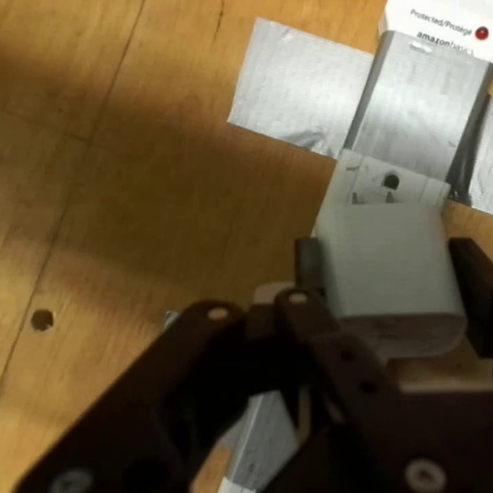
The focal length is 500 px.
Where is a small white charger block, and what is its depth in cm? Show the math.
Position in the image: (390, 261)
Opposite edges: (379, 203), (404, 357)
Apparent size = sqrt((404 - 379)^2 + (357 - 203)^2) = 156 px
Actual size: about 5.1 cm
Depth = focal length * actual size / apparent size = 500 * 5.1 / 156 = 16.3 cm
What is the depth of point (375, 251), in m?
0.158
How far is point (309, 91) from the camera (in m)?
0.218
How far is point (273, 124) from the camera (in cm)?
21.8
